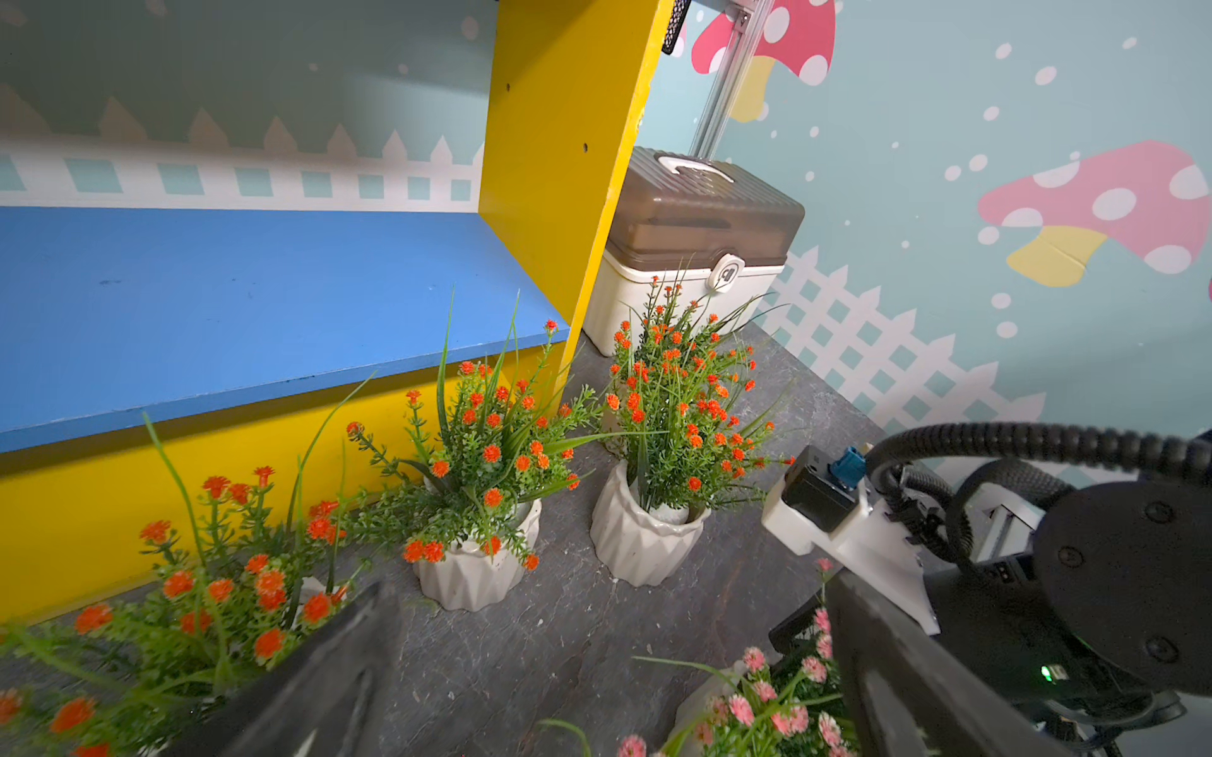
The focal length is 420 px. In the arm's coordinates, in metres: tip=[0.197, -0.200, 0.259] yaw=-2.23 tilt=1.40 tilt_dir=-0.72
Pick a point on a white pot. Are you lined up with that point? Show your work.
White pot: pixel (641, 545)
Spot straight below the gripper: (528, 747)
Error right in the image ≈ 0.083 m
Error up in the image ≈ 0.140 m
Image right, in the arm's axes = (cos(yaw), sin(yaw)) = (cos(-2.23), sin(-2.23)) = (-0.612, -0.790)
Image up, in the arm's axes = (-sin(yaw), cos(yaw)) = (0.790, -0.612)
Move = error right · image right + error up · image up = 0.083 · (-0.612, -0.790) + 0.140 · (0.790, -0.612) = (0.060, -0.151) m
Target = tip + move = (0.197, -0.200) + (0.060, -0.151) = (0.257, -0.351) m
Distance to move = √(0.060² + (-0.151)²) = 0.162 m
Lined up (within 0.02 m)? 0.162 ≥ 0.02, so no
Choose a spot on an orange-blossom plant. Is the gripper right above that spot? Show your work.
Orange-blossom plant: pixel (161, 655)
Spot straight below the gripper: (528, 747)
Error right in the image ≈ -0.127 m
Error up in the image ≈ 0.012 m
Image right, in the arm's axes = (cos(yaw), sin(yaw)) = (cos(-2.23), sin(-2.23)) = (-0.612, -0.790)
Image up, in the arm's axes = (-sin(yaw), cos(yaw)) = (0.790, -0.612)
Move = error right · image right + error up · image up = -0.127 · (-0.612, -0.790) + 0.012 · (0.790, -0.612) = (0.087, 0.093) m
Target = tip + move = (0.197, -0.200) + (0.087, 0.093) = (0.284, -0.107) m
Distance to move = √(0.087² + 0.093²) = 0.127 m
Lined up (within 0.02 m)? 0.127 ≥ 0.02, so no
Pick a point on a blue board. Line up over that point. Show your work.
Blue board: pixel (174, 313)
Spot straight below the gripper: (528, 747)
Error right in the image ≈ -0.240 m
Error up in the image ≈ 0.172 m
Image right, in the arm's axes = (cos(yaw), sin(yaw)) = (cos(-2.23), sin(-2.23)) = (-0.612, -0.790)
Image up, in the arm's axes = (-sin(yaw), cos(yaw)) = (0.790, -0.612)
Move = error right · image right + error up · image up = -0.240 · (-0.612, -0.790) + 0.172 · (0.790, -0.612) = (0.283, 0.084) m
Target = tip + move = (0.197, -0.200) + (0.283, 0.084) = (0.480, -0.116) m
Distance to move = √(0.283² + 0.084²) = 0.295 m
Lined up already (within 0.02 m)? 0.295 ≥ 0.02, so no
